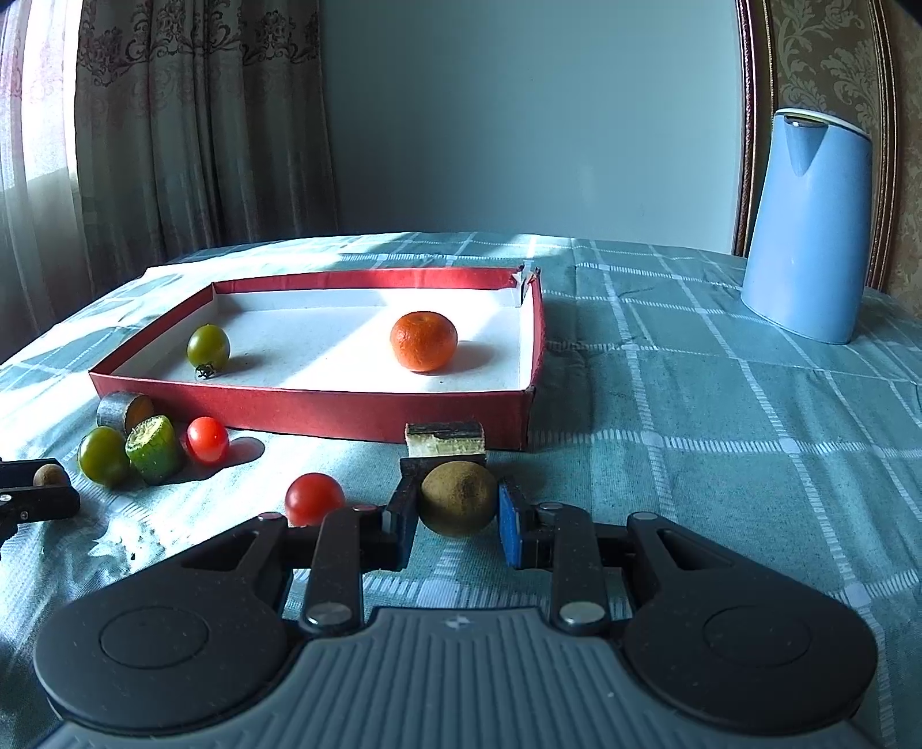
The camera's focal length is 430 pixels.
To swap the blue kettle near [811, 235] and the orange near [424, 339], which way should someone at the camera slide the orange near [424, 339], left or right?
right
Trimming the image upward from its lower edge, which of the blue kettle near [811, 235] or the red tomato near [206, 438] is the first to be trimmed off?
the red tomato
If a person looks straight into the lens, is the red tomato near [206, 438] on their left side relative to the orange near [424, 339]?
no
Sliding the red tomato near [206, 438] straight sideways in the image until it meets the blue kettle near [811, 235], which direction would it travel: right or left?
right
